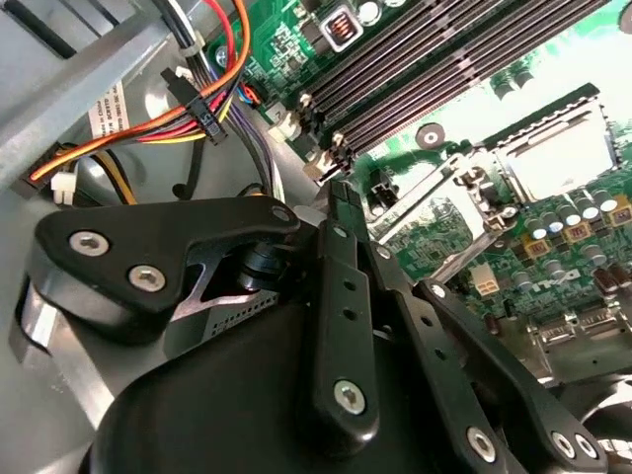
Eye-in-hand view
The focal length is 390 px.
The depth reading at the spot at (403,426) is 2.8 inches.
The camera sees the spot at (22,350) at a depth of 3.0 inches.
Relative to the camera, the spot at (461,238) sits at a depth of 7.8 inches.
